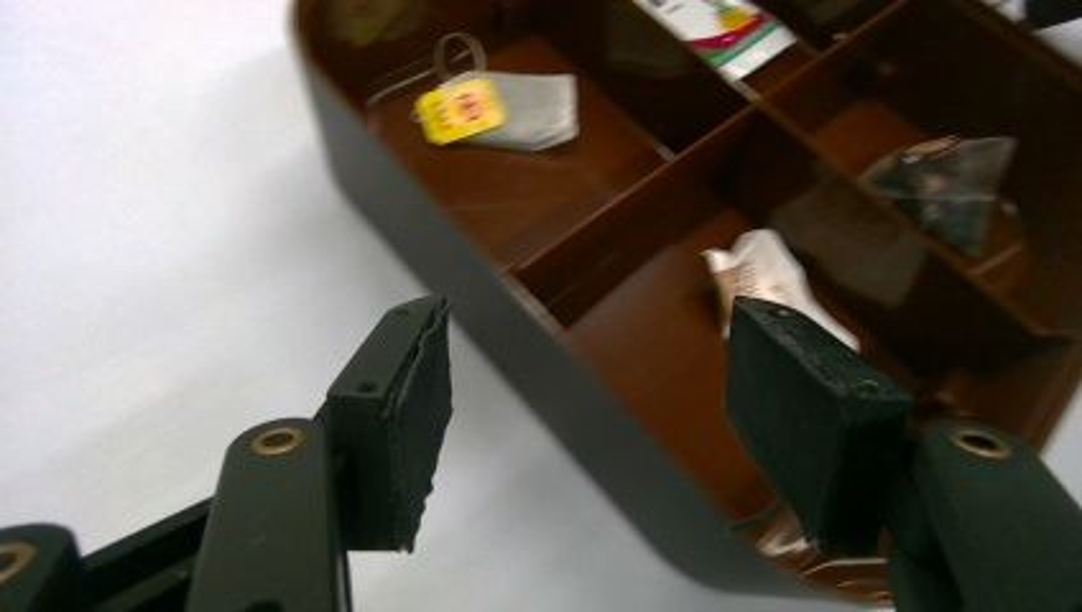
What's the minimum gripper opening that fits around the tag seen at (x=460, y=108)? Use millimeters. Best guess: 33 millimeters.
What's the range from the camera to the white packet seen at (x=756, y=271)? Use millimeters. It's roughly 212 millimeters from the lens.
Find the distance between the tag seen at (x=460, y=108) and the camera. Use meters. Approximately 0.228 meters.
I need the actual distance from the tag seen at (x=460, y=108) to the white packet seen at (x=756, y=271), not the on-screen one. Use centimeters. roughly 13.6 centimeters
